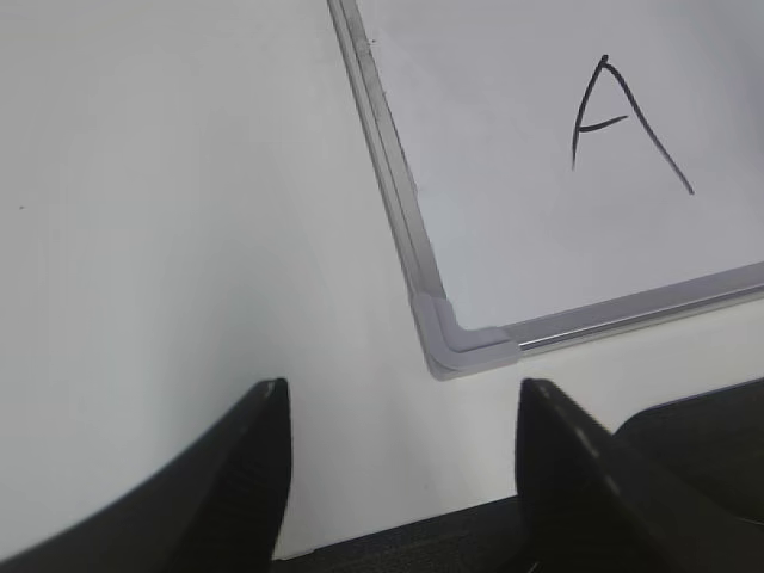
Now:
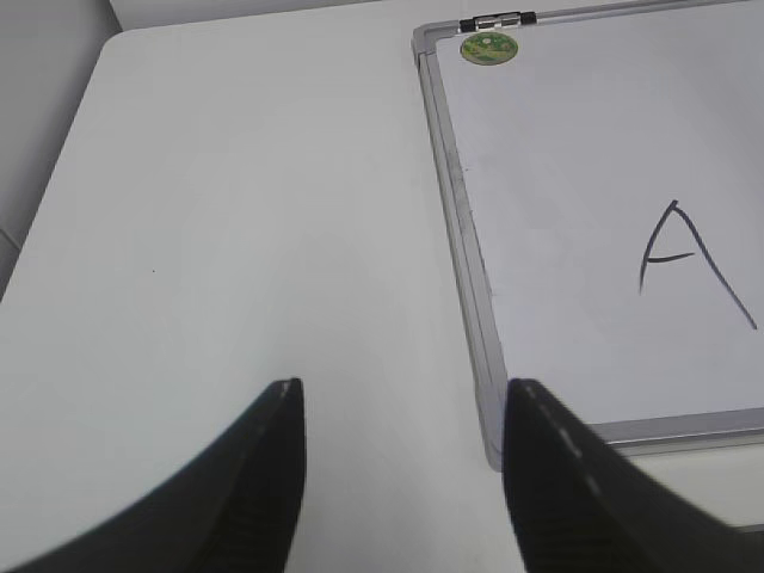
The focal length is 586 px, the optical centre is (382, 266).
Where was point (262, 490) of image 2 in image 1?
on the gripper
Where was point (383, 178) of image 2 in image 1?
[278, 60]
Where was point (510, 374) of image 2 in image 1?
[445, 278]
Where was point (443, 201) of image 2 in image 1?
[351, 82]
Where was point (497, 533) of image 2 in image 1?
[446, 445]
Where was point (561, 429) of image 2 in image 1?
on the gripper
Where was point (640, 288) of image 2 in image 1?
[573, 162]
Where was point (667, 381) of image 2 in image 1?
[606, 262]
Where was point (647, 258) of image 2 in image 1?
[579, 127]
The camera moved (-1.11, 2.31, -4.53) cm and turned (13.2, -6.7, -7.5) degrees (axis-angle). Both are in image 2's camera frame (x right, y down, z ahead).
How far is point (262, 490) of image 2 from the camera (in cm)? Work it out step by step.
In image 1: it moves with the camera, so can't triangulate
Estimated depth ≈ 8.8 cm
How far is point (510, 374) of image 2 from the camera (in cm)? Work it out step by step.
In image 1: (445, 278)
Lens distortion: small
Corrected for the turn = (445, 278) rotated by (-13.2, 6.7, 7.5) degrees = (508, 431)
Parallax in y = 431 − 374 = 57 px
Pixels from centre = 431 − 266 = 165 px
Depth = (focal length × move down − pixels from centre × move ahead) / parallax = (586 × 2.31 − 165 × (-4.53)) / 57 = (1353.66 − (-747.45)) / 57 = 2101.11 / 57 = 36.9 cm
